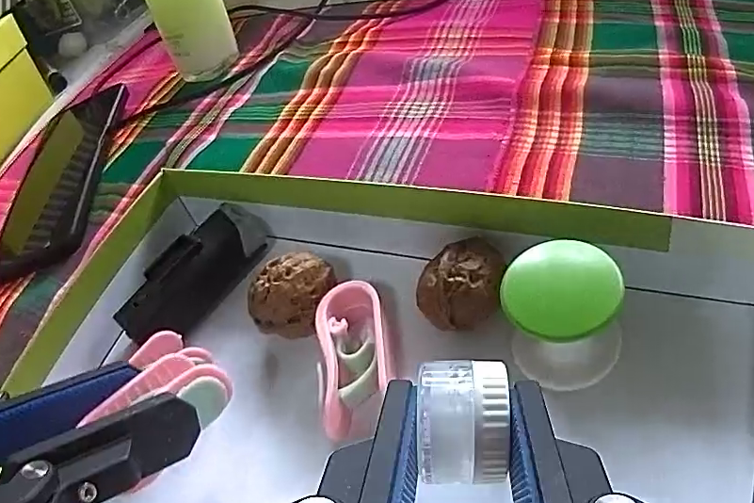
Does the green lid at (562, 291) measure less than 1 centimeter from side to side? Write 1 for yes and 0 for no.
0
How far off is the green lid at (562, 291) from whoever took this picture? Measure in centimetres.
About 15.2 centimeters from the camera.
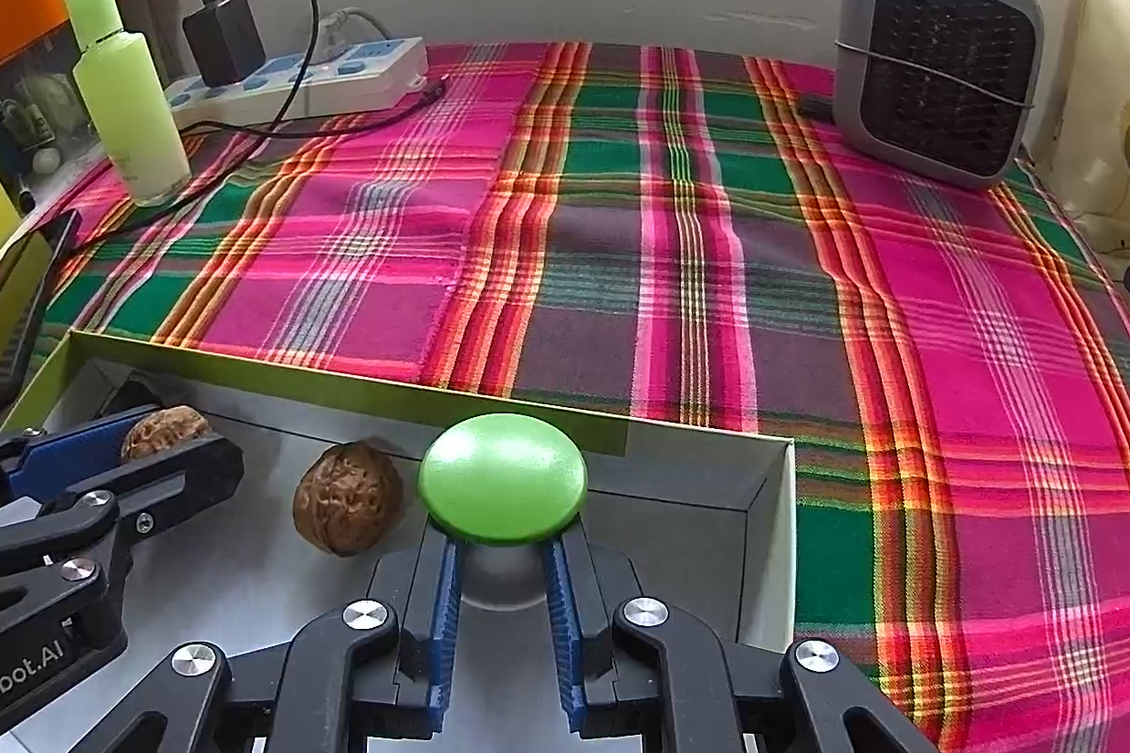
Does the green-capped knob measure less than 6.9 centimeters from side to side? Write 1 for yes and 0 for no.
1
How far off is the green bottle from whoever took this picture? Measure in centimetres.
About 23.7 centimeters from the camera.
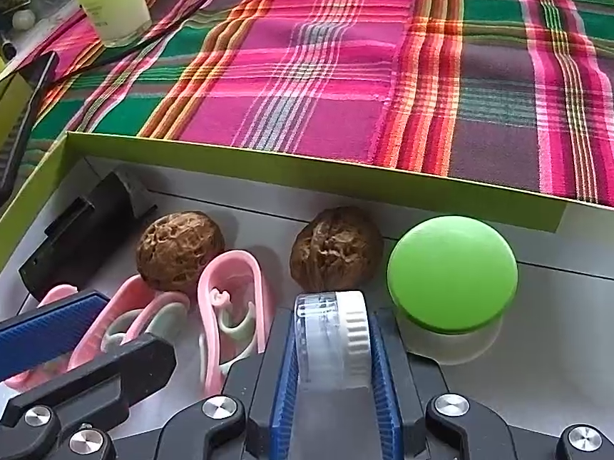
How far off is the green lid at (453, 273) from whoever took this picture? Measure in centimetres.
About 10.6 centimeters from the camera.
